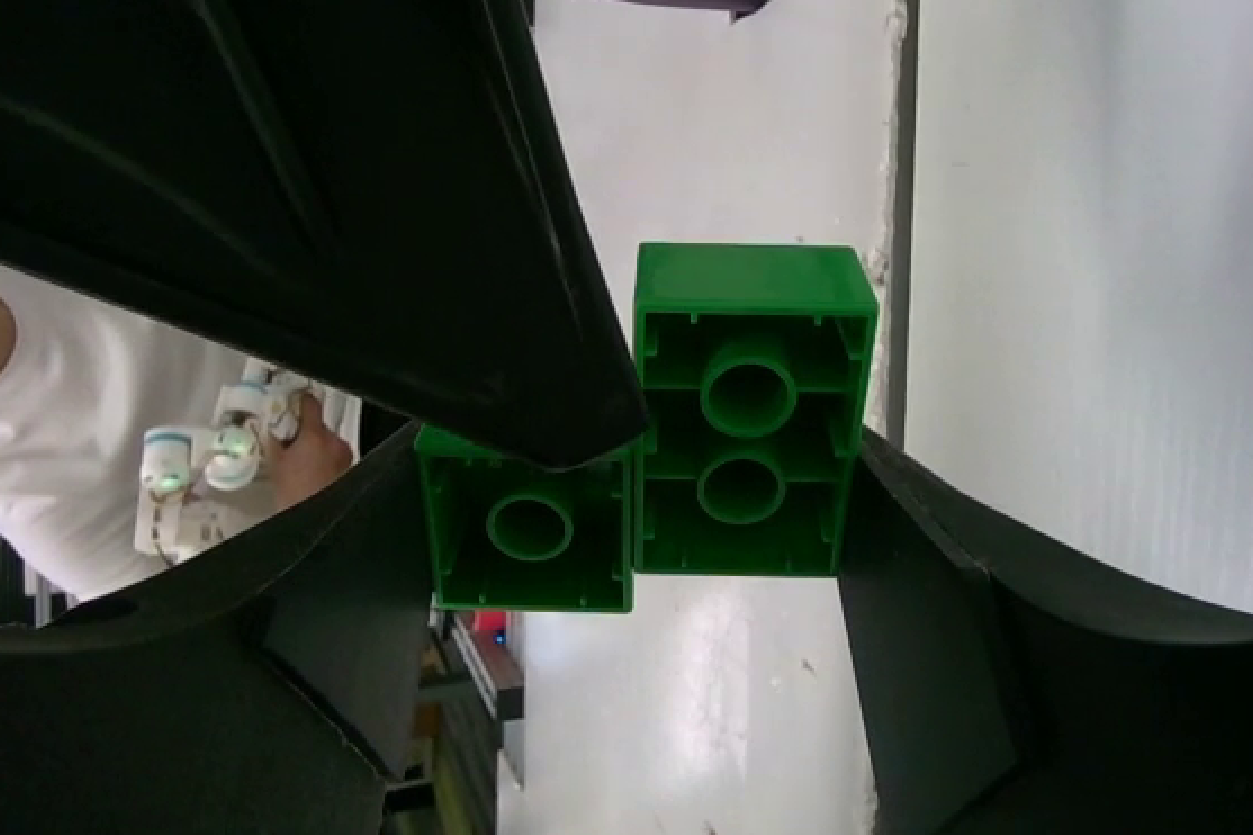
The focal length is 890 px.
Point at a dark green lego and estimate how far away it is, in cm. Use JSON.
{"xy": [754, 334], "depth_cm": 11.9}
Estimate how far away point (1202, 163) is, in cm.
21.4
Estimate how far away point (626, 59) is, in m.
0.572
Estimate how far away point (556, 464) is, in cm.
9.4
